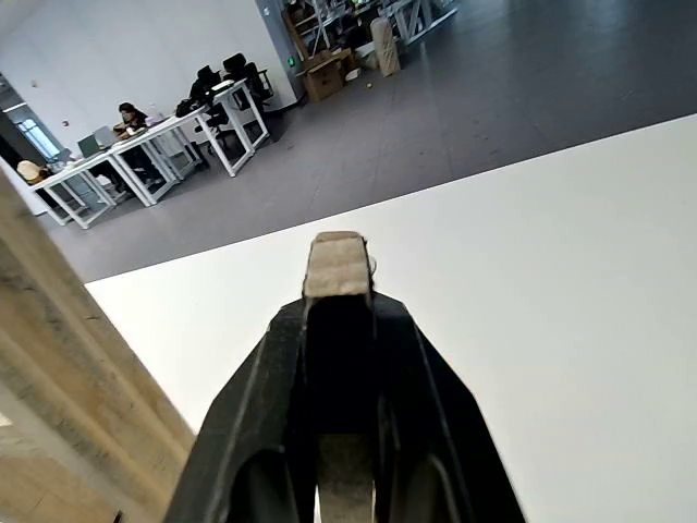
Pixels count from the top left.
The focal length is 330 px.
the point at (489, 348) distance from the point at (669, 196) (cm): 21.7
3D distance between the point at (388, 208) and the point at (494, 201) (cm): 13.2
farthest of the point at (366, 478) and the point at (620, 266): point at (620, 266)
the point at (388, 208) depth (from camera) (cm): 44.3
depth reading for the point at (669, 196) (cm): 28.3
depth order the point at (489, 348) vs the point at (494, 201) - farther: point at (494, 201)
